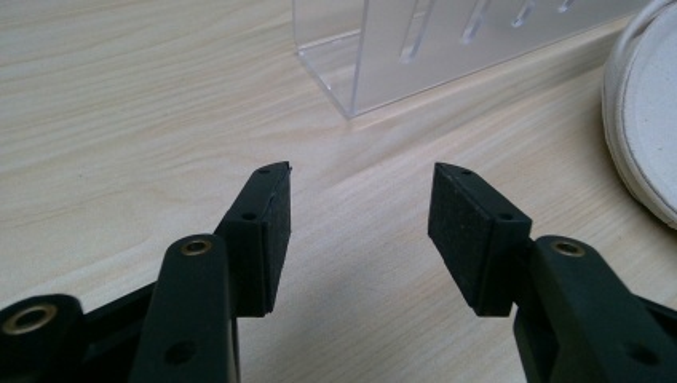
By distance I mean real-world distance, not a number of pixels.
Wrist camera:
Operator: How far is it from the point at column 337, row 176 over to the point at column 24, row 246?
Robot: 12.7 centimeters
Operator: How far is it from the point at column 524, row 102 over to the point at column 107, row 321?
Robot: 21.9 centimeters
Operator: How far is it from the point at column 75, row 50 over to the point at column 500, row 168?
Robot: 24.3 centimeters
